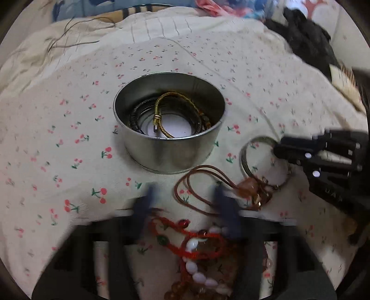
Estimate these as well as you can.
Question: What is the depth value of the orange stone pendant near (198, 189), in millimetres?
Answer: 116mm

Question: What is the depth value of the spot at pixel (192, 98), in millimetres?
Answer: 158mm

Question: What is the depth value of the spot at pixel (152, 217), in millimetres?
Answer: 101mm

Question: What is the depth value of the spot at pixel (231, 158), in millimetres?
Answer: 135mm

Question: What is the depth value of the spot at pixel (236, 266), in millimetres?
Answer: 82mm

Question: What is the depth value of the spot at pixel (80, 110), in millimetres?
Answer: 152mm

